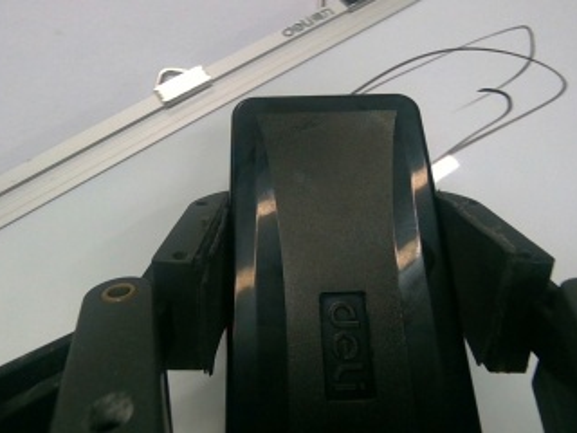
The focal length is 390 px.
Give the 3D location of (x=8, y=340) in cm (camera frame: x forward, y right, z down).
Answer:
(11.0, -7.9, 3.5)

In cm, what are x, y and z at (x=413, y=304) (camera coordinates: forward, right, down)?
(7.2, 2.3, 1.6)

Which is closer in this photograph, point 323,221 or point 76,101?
point 323,221

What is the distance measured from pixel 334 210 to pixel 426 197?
0.020 m

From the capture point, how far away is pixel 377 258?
0.076 m

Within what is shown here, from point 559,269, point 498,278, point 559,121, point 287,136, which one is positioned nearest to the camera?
point 498,278

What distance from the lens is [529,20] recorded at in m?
0.156

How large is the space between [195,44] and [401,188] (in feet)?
0.392

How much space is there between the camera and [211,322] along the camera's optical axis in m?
0.072

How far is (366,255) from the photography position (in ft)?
0.250

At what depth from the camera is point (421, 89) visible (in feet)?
0.461

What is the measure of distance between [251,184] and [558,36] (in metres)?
0.150

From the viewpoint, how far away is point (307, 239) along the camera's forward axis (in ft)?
0.254

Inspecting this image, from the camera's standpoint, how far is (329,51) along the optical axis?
0.474 feet

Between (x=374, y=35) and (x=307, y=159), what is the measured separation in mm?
91

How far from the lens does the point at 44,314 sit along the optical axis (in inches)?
4.44

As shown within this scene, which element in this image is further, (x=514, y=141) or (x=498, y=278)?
(x=514, y=141)

